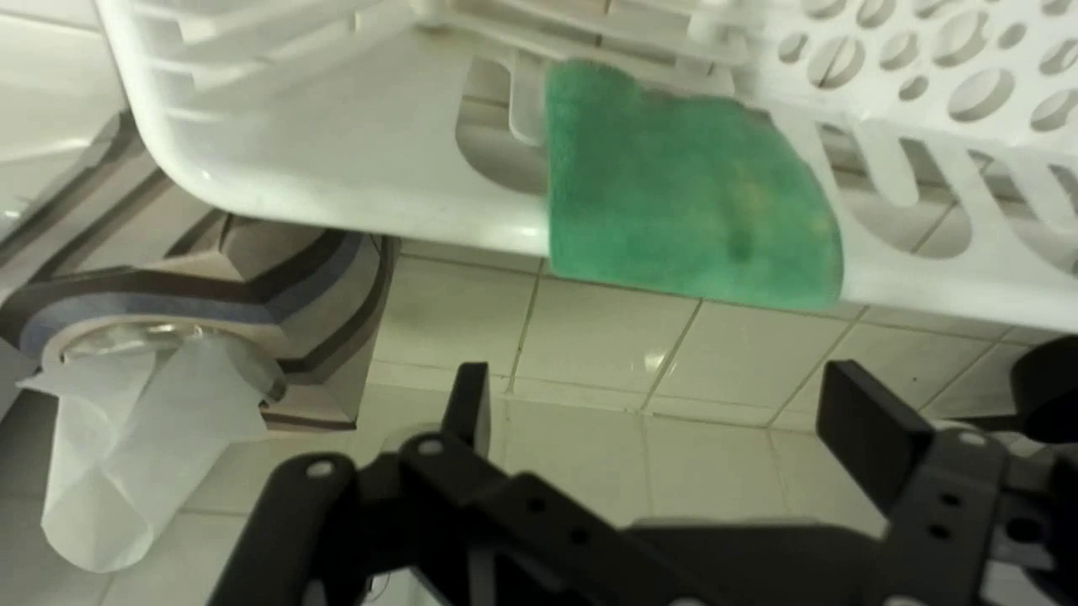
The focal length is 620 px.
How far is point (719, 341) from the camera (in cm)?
43.5
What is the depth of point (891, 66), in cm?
27.9
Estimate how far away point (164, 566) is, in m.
0.362
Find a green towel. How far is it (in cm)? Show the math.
Pixel: (691, 209)
Edges: (550, 165), (830, 207)
Size in pixels = sqrt((830 - 550)**2 + (207 - 165)**2) = 283 px
Actual size ~ 10.6 cm
Depth = focal length * actual size / size in pixels = 620 * 10.6 / 283 = 23.2 cm
